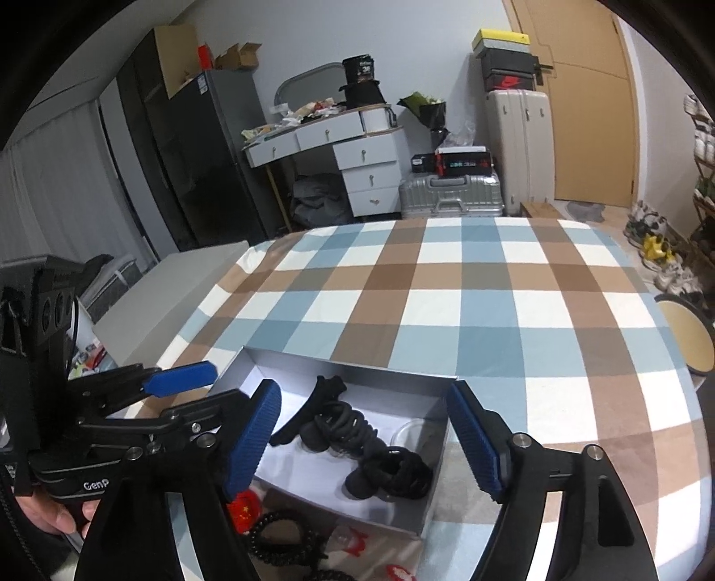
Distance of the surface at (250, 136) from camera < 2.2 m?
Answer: Yep.
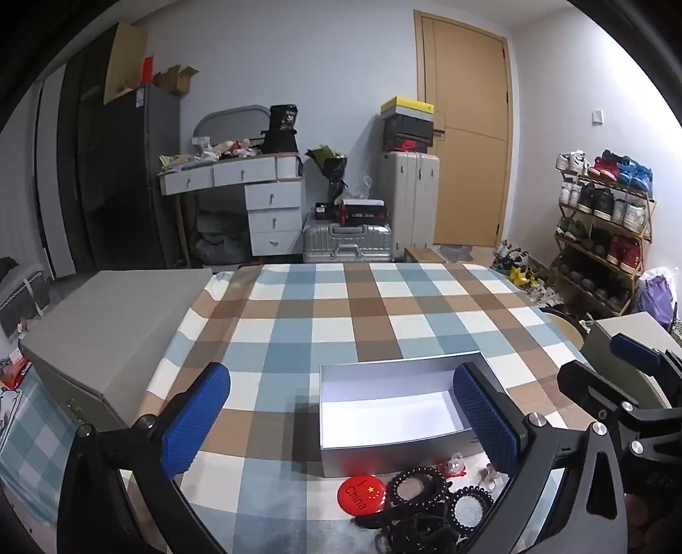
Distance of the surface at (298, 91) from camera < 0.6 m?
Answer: Nope.
